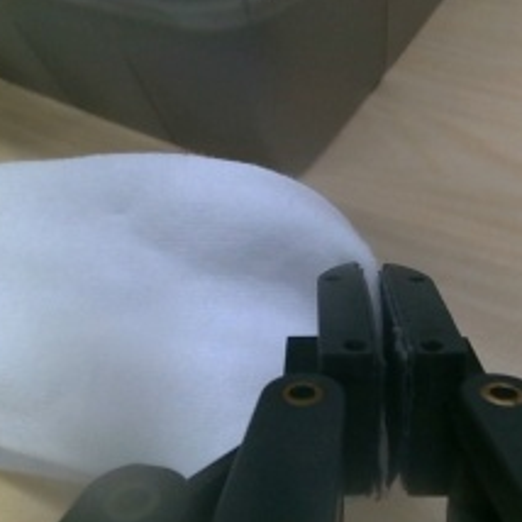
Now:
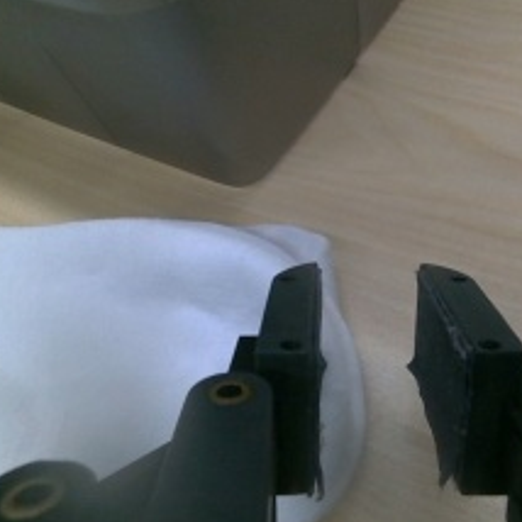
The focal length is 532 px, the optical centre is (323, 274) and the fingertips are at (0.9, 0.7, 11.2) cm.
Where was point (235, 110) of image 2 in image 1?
[285, 116]
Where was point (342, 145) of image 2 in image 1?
[369, 148]
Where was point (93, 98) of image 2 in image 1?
[160, 101]
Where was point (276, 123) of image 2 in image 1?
[315, 128]
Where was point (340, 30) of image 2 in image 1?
[373, 53]
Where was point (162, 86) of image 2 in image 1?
[229, 92]
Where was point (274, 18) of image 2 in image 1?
[322, 40]
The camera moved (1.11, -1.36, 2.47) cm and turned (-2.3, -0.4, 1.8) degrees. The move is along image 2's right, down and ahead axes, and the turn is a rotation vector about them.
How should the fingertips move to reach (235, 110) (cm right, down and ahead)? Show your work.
Match in image 1: (285, 116)
Lens distortion: small
With the camera's turn undone = (285, 116) rotated by (2.3, 0.4, -1.8) degrees = (283, 94)
Parallax in x = 283 - 235 = 48 px
Pixels from centre = 283 - 323 = -40 px
Depth = (focal length * move right - pixels from centre * move ahead) / parallax = (532 * 1.11 - (-40) * 2.47) / 48 = (590.52 - (-98.8)) / 48 = 689.32 / 48 = 14.4 cm
Right of the camera = (x - centre x) * depth / focal length = (235 - 323) * 14.4 / 532 = -2.4 cm
Down from the camera = (y - centre y) * depth / focal length = (110 - 274) * 14.4 / 532 = -4.4 cm
Offset = (right, down, depth) - fingertips = (-2.4, -4.4, 14.4) - (0.9, 0.7, 11.2) = (-3.3, -5.1, 3.2) cm
Between the fingers? no
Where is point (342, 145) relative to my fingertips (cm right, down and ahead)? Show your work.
Match in image 1: (369, 148)
Lens distortion: small
With the camera's turn undone = (369, 148) rotated by (2.3, 0.4, -1.8) degrees = (369, 124)
Parallax in x = 369 - 342 = 27 px
Pixels from centre = 369 - 323 = 46 px
Depth = (focal length * move right - pixels from centre * move ahead) / parallax = (532 * 1.11 - 46 * 2.47) / 27 = (590.52 - 113.62) / 27 = 476.9 / 27 = 17.7 cm
Right of the camera = (x - centre x) * depth / focal length = (342 - 323) * 17.7 / 532 = 0.6 cm
Down from the camera = (y - centre y) * depth / focal length = (145 - 274) * 17.7 / 532 = -4.3 cm
Offset = (right, down, depth) - fingertips = (0.6, -4.3, 17.7) - (0.9, 0.7, 11.2) = (-0.3, -5.0, 6.5) cm
Between the fingers? no
